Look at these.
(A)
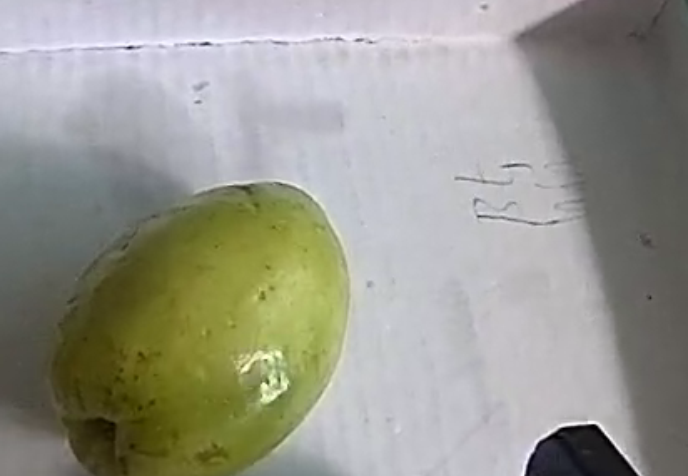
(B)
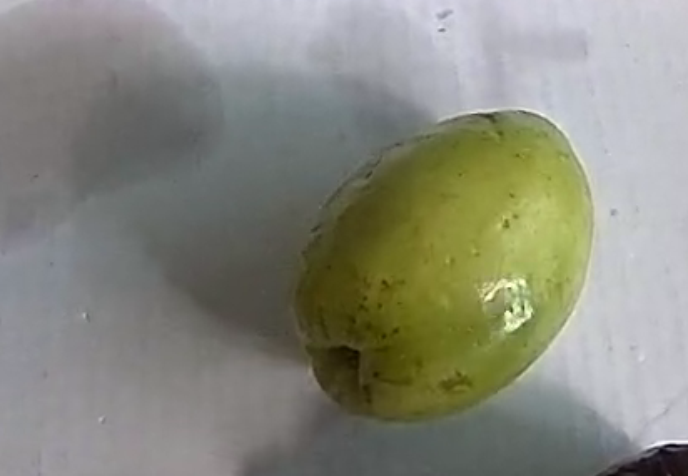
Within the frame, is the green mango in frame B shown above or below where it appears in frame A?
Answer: Above
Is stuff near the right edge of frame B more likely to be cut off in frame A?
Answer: No
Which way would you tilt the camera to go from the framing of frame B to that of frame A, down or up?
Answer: Up
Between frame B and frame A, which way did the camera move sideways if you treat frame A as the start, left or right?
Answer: Left
